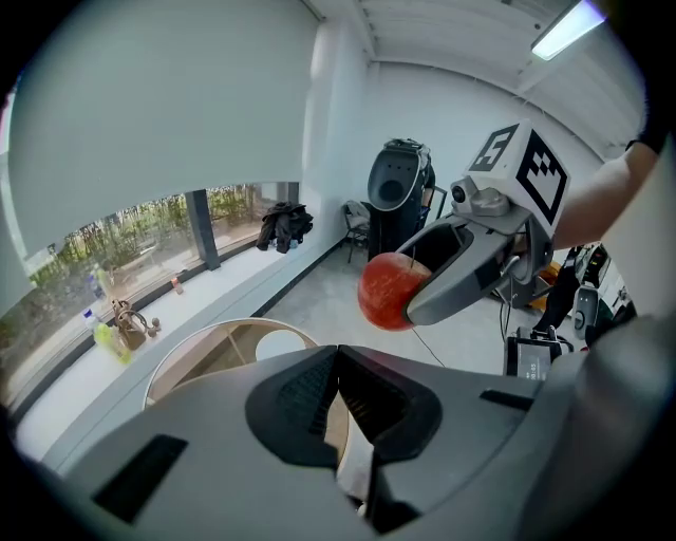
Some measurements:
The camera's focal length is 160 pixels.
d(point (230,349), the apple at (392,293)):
72 cm
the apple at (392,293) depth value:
12 cm
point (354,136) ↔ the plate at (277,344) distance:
241 cm
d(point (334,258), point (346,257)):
19 cm
